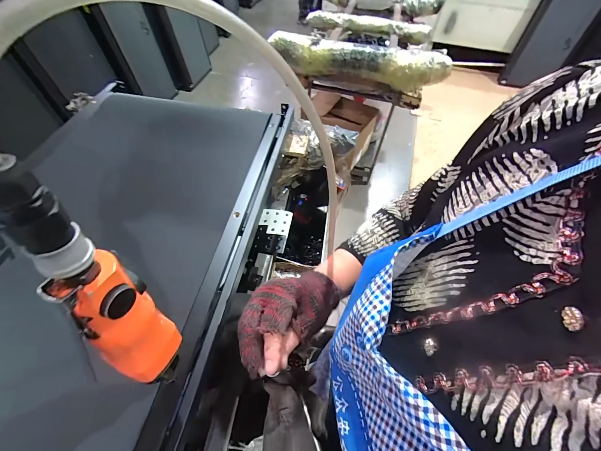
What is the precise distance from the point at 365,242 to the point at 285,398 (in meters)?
0.217

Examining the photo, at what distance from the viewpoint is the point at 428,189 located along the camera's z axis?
1.189ft

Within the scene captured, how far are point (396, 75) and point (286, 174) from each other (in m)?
0.979

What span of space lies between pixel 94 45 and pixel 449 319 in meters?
2.671

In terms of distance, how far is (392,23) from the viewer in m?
1.649

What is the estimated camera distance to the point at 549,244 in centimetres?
17.9

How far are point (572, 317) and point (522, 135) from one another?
0.488 feet

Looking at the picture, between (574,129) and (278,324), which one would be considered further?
(278,324)

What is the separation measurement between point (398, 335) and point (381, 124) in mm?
1945

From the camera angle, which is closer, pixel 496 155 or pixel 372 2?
pixel 496 155

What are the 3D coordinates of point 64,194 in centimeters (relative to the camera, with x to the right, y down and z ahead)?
(-43.7, -5.7, 52.6)

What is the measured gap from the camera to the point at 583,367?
0.447 ft

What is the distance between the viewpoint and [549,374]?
14.5cm

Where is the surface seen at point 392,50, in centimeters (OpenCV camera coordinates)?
(43.2, -82.4, 133.5)

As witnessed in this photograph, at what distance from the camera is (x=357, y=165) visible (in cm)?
204.4

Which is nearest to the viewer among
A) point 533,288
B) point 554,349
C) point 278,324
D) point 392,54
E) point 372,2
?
point 554,349

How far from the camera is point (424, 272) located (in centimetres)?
24.8

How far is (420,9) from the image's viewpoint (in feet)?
6.428

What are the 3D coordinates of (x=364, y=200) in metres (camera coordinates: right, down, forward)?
(0.462, -0.178, 2.044)

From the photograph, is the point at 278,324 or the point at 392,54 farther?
the point at 392,54

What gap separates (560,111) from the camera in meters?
0.209

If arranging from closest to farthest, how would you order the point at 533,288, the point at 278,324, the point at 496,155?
1. the point at 533,288
2. the point at 496,155
3. the point at 278,324

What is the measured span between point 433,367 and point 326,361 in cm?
20.7
